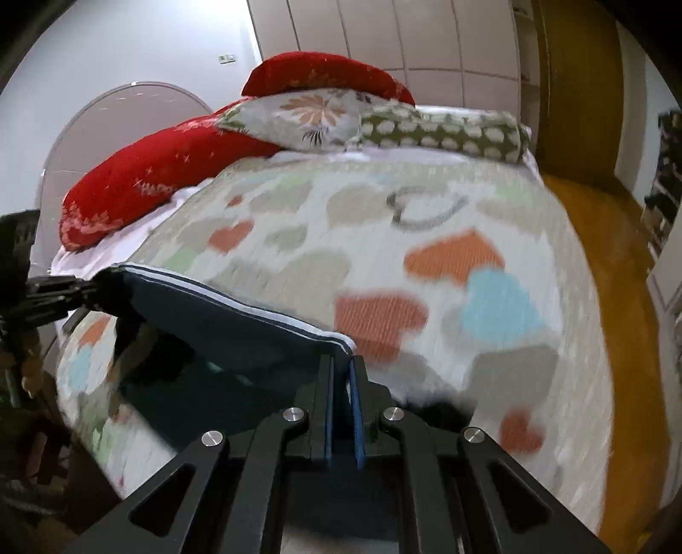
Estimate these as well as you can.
Query: Relative to the camera, is the spot at 143,240 farther off than the spot at 446,412? Answer yes or no.
Result: Yes.
Query: How far off is the spot at 368,338 from the spot at 332,152? Reply in plain English.
Result: 553mm or so.
Query: Is the spot at 469,148 less than 220mm out from the lens? Answer yes or no.
Result: No.
Query: What's the camera's distance to the spot at 527,178? Reply in plain English.
Result: About 385mm.
